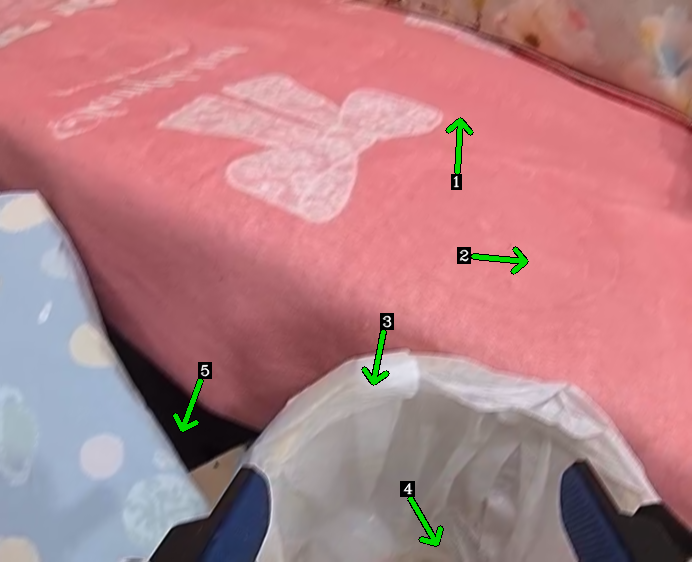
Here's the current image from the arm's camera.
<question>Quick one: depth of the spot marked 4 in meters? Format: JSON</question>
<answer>{"value_m": 0.420}</answer>
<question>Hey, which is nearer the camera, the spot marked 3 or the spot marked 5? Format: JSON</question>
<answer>{"value": "spot marked 3"}</answer>
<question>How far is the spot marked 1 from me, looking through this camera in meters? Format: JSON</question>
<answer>{"value_m": 0.574}</answer>
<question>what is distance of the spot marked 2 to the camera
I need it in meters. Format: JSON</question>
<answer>{"value_m": 0.410}</answer>
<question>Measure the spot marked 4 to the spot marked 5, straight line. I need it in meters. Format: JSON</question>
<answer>{"value_m": 0.291}</answer>
